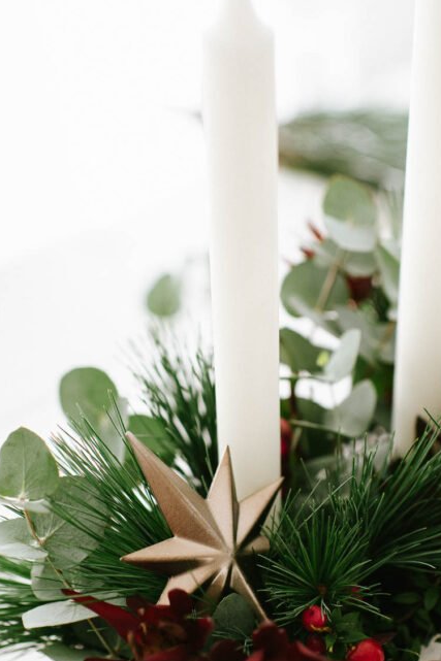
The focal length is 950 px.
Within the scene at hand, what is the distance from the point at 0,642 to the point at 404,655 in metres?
0.17

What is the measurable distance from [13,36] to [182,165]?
0.82 meters

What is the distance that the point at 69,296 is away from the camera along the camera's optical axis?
71 cm

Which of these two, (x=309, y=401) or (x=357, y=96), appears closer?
(x=309, y=401)

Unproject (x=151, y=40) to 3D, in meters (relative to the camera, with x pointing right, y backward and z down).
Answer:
(-0.14, -2.00, -0.60)

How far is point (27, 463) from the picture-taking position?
1.07 ft

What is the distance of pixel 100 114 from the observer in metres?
1.82

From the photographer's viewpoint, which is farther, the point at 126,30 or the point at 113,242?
the point at 126,30

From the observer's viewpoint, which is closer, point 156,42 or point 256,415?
point 256,415

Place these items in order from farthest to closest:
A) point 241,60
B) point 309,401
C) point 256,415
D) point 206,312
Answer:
point 206,312, point 309,401, point 256,415, point 241,60

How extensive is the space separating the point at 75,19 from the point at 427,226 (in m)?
1.61

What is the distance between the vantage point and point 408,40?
2677mm

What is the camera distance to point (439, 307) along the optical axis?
362 mm

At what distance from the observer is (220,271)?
31cm

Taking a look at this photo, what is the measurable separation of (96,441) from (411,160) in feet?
0.49

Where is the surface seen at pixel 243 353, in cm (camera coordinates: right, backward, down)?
(1, -32, 1)

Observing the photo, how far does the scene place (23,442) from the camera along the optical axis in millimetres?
323

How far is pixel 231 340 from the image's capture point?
0.32 metres

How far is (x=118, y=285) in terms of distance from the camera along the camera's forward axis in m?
0.72

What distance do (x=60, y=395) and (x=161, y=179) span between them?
32.6 inches

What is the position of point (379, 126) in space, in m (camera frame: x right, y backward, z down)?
(0.14, -0.87, -0.18)

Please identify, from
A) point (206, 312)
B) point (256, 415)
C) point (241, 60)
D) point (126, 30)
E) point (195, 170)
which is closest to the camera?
point (241, 60)

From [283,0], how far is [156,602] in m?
2.07
